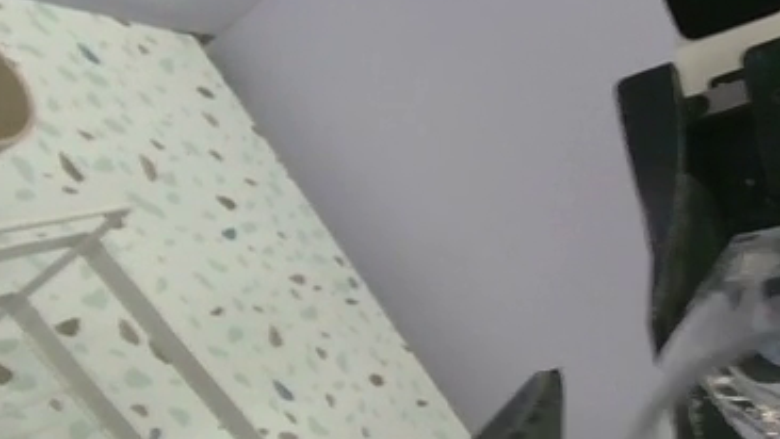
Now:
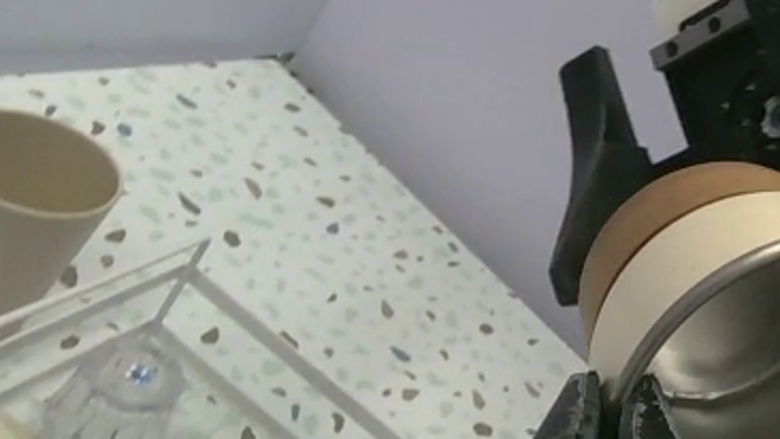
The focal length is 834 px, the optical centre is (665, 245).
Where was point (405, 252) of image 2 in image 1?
[303, 277]
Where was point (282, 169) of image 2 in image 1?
[184, 155]
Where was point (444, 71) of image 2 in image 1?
[383, 95]
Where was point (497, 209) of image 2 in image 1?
[407, 252]
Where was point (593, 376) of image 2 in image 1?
on the gripper
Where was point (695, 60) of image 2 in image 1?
moved
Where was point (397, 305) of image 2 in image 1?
[286, 334]
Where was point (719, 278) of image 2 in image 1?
moved
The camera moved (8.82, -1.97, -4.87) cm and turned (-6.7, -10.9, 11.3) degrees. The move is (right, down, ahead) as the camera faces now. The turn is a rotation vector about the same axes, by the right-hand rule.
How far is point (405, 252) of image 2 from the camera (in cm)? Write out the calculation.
Same point in image 1: (303, 277)
Lens distortion: small
With the camera's turn undone = (303, 277) rotated by (6.7, 10.9, -11.3) degrees = (482, 232)
Shift in x = 482 - 405 = 77 px
Pixels from centre = 482 - 665 = -183 px
Depth = (focal length * move right - pixels from centre * move ahead) / shift = (834 * 8.82 - (-183) * (-4.87)) / 77 = (7355.88 - 891.21) / 77 = 6464.67 / 77 = 84.0 cm
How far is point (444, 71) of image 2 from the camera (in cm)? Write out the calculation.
Same point in image 1: (383, 95)
Lens distortion: small
With the camera's turn undone = (383, 95) rotated by (6.7, 10.9, -11.3) degrees = (513, 44)
Shift in x = 513 - 444 = 69 px
Pixels from centre = 513 - 665 = -152 px
Depth = (focal length * move right - pixels from centre * move ahead) / shift = (834 * 8.82 - (-152) * (-4.87)) / 69 = (7355.88 - 740.24) / 69 = 6615.64 / 69 = 95.9 cm
